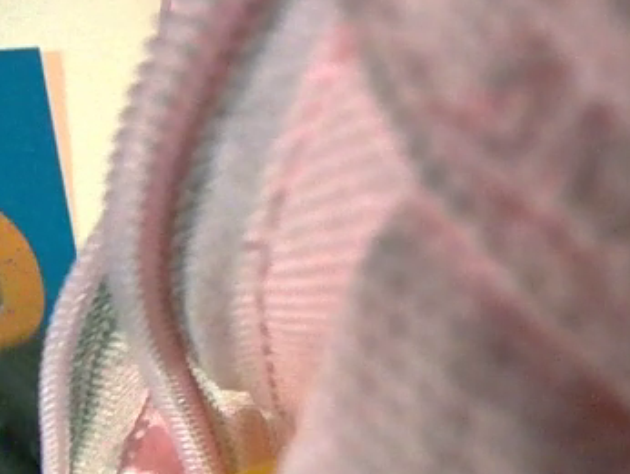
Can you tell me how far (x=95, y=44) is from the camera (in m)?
0.648

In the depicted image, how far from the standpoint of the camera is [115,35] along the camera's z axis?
25.68 inches

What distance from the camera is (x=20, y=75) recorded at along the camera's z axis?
632 mm

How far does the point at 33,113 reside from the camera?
63.9cm

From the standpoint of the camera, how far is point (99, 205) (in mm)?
667
